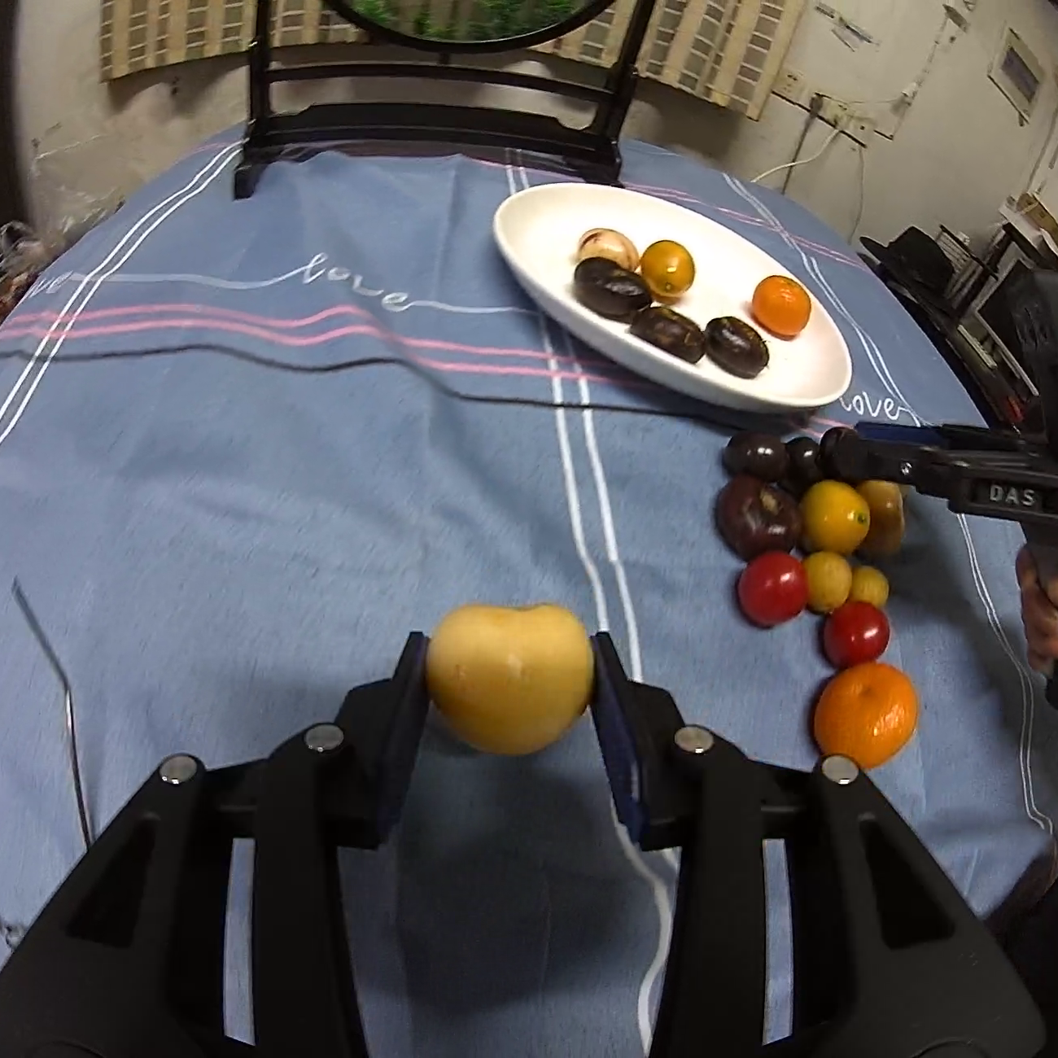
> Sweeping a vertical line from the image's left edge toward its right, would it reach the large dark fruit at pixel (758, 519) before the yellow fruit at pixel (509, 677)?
No.
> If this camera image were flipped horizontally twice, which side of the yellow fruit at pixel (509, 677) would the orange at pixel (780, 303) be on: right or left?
Right.
